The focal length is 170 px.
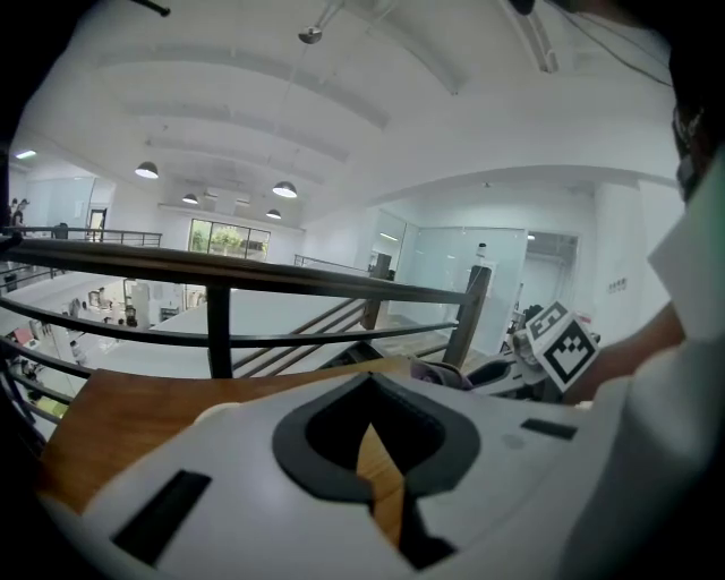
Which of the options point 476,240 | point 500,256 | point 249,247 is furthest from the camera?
point 249,247

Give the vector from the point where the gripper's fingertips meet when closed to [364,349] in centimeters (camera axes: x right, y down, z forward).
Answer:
(0.7, 79.9, 221.7)

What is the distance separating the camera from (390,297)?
69.5 cm

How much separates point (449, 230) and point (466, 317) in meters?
2.842

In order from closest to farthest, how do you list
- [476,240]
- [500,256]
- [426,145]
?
[426,145]
[500,256]
[476,240]

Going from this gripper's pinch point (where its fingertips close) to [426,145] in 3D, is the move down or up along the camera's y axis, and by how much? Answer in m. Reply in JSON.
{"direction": "up", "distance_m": 1.868}

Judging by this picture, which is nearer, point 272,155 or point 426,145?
point 426,145

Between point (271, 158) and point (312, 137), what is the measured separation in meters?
1.388

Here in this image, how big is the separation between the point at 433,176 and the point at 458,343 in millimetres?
1772

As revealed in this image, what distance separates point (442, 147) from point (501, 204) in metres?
1.847

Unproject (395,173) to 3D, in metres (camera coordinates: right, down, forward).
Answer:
(0.469, -1.652, 2.150)

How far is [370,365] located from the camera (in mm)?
576

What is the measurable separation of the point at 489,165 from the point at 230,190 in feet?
21.438

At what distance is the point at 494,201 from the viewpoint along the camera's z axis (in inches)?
99.38

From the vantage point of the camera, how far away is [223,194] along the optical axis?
4.130 m

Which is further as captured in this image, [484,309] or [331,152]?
[331,152]

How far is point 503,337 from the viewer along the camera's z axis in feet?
7.811

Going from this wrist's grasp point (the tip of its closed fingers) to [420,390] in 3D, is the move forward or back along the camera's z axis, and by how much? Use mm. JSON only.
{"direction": "back", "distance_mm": 33}

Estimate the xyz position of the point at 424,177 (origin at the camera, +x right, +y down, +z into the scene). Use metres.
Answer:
(0.722, -1.325, 1.746)

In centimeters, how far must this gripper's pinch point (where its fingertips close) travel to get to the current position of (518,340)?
21.1

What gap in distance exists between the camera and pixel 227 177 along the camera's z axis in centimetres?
373.1

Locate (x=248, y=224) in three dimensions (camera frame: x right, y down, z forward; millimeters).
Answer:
(-3756, -2116, 4808)

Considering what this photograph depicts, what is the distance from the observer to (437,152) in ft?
5.174

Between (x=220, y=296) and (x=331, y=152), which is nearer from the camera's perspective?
(x=220, y=296)

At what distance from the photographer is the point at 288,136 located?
8.797 ft

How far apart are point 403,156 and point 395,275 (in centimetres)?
260.4

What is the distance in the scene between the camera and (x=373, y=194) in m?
2.570
